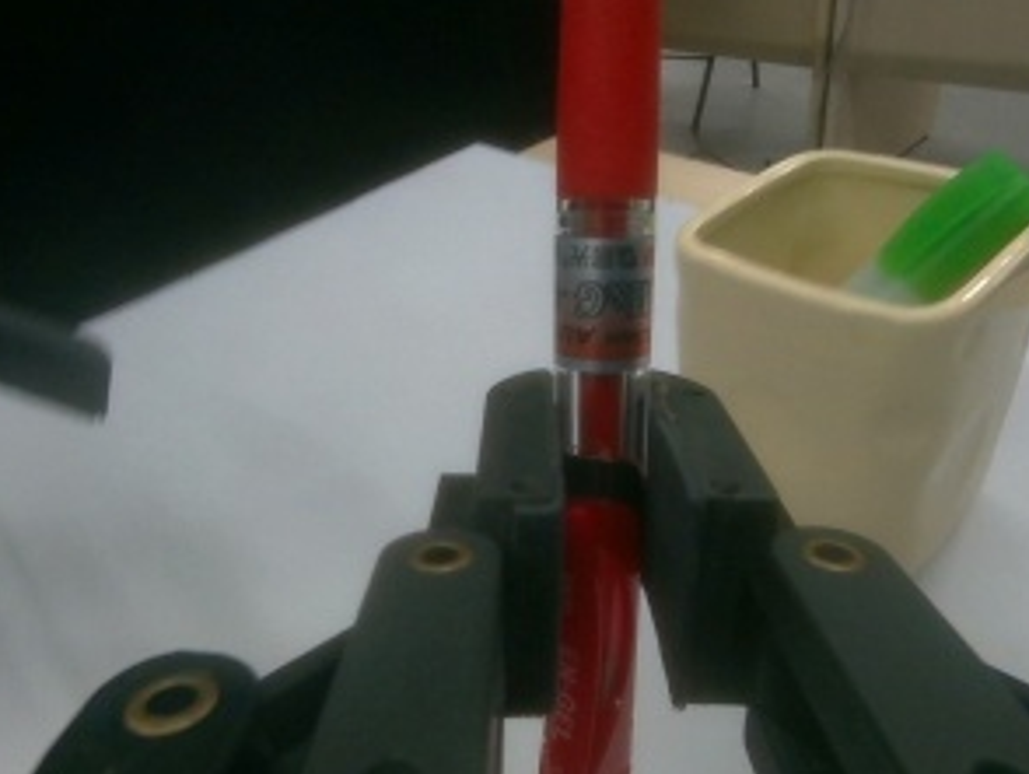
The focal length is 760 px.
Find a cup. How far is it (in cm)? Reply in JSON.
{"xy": [859, 383], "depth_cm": 18.9}
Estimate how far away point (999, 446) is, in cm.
28.6
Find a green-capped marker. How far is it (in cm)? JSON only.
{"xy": [988, 201], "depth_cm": 20.0}
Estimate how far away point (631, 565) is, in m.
0.09
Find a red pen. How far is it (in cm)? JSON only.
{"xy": [617, 229], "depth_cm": 8.7}
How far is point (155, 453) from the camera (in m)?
0.35
